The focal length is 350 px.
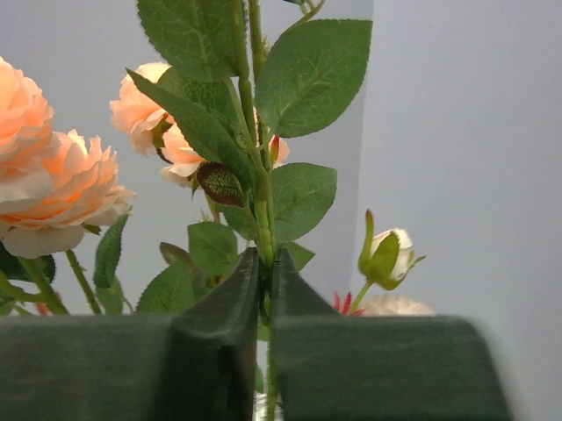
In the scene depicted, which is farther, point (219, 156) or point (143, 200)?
point (143, 200)

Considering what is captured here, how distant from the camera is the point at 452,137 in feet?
1.368

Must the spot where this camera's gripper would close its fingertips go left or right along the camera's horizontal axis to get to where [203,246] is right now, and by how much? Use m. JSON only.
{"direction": "left", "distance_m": 0.041}

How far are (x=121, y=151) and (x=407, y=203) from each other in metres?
0.396

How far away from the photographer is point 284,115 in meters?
0.113

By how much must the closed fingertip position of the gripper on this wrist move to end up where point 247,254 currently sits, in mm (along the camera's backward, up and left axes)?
(12, 3, 8)

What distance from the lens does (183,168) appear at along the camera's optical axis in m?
0.191

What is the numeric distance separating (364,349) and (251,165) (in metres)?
0.094

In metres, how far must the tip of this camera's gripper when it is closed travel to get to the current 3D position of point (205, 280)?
0.081

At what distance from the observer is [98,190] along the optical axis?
14.7 centimetres

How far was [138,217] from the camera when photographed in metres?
0.479

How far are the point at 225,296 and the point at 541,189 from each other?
1.181 ft

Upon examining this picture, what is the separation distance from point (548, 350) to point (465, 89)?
11.31 inches

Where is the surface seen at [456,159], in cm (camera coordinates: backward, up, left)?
(-41.3, 6.4, -20.9)

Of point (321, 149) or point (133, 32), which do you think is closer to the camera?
point (133, 32)

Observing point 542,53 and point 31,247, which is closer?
point 31,247

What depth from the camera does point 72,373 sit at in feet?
0.101

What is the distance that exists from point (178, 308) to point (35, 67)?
0.368 metres

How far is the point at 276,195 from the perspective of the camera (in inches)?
5.47

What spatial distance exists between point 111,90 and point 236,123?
15.31 inches

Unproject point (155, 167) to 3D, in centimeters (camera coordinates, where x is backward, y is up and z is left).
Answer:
(-47.2, 6.2, 17.5)

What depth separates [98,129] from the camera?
1.419 ft

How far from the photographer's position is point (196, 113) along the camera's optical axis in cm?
10.7

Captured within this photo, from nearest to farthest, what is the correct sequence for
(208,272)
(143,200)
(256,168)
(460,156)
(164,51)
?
(164,51), (256,168), (208,272), (460,156), (143,200)

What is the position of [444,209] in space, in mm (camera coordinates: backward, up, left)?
(-430, 4, -202)

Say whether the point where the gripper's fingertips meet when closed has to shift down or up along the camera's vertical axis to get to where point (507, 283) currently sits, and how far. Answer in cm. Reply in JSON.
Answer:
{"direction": "down", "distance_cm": 5.6}

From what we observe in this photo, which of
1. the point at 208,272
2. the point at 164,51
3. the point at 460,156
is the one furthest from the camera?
the point at 460,156
